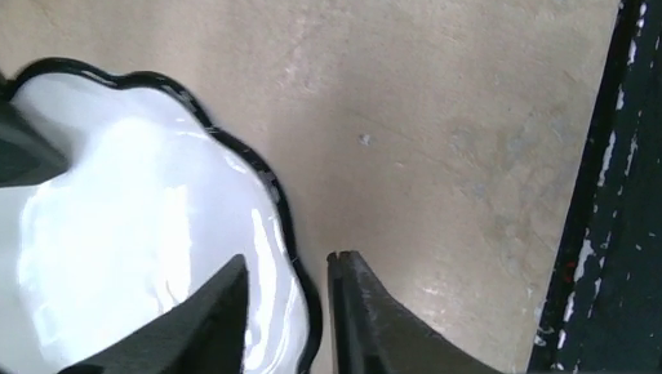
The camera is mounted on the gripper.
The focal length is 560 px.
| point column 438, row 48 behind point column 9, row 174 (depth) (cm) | 8.7 |
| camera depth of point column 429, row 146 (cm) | 26.2 |
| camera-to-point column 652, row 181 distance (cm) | 23.0 |
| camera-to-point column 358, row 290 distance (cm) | 11.1 |
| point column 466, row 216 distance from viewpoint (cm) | 25.9 |
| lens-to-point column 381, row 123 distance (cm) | 26.9 |
